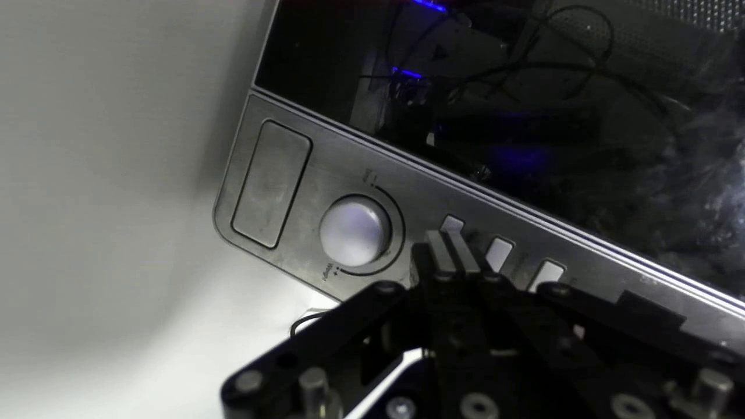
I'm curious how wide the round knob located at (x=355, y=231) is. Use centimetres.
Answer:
Around 3.3 centimetres across.
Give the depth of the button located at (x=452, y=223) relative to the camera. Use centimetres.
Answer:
18.4 centimetres.
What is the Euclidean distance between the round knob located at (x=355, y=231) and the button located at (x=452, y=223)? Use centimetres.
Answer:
Around 4.3 centimetres.
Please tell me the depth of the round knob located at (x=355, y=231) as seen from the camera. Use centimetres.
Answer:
Approximately 18.9 centimetres.
